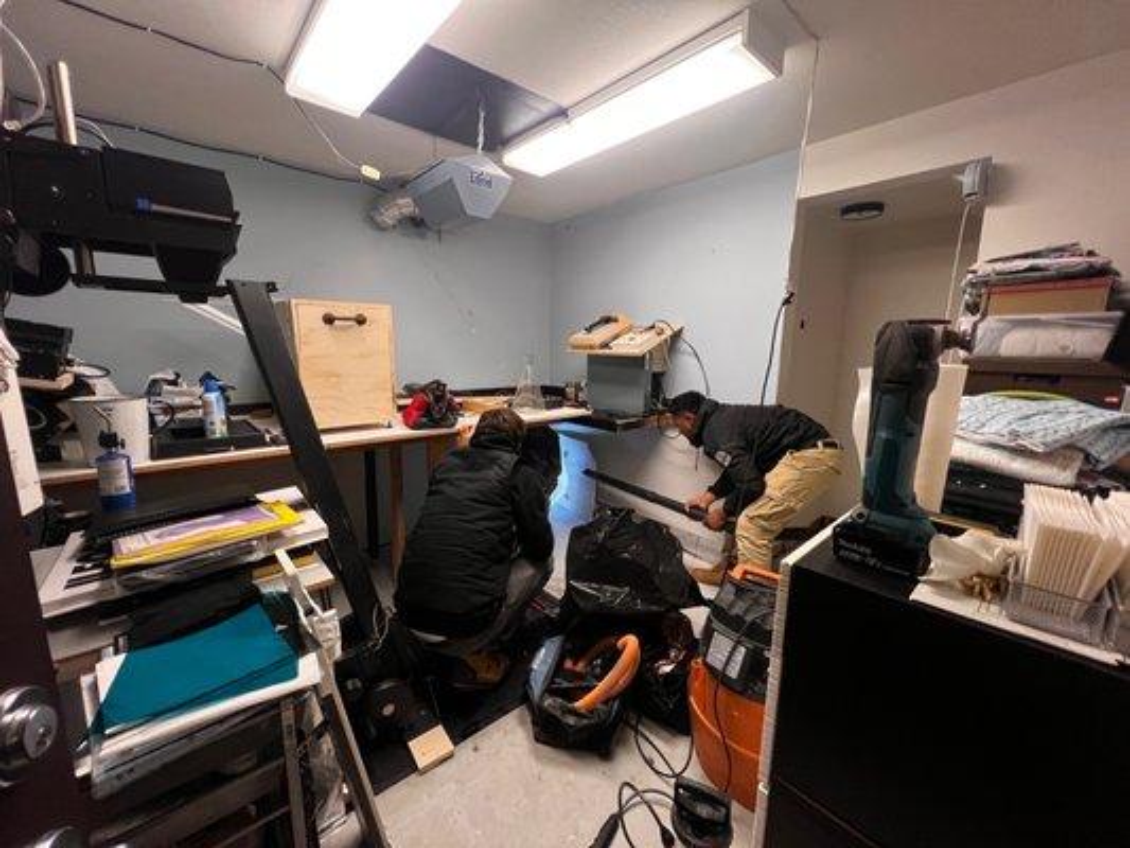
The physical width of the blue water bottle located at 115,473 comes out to 7.7 cm.
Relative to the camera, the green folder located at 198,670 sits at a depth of 79.9 cm.
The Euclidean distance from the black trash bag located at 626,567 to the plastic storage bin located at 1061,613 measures 109.7 cm.
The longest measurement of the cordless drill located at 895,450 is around 35.9 cm.
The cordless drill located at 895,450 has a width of 7.1 cm.
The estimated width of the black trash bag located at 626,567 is 42.8 cm.
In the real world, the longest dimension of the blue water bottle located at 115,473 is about 17.2 cm.
